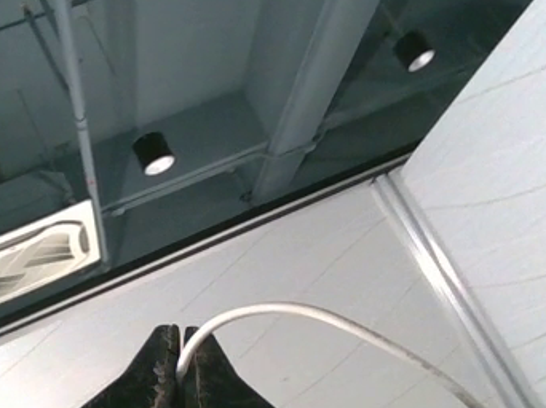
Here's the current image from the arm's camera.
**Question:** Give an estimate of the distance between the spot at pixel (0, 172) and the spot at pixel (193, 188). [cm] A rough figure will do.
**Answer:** 128 centimeters

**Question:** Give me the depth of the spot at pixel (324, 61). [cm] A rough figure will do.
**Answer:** 307 centimeters

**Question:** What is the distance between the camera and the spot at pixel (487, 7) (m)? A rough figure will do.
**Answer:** 3.95 meters

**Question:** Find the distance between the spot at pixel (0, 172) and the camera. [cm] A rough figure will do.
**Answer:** 318 centimeters

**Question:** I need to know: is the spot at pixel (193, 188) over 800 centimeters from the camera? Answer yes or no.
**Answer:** No

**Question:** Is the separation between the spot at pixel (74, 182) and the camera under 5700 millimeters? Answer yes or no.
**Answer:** Yes

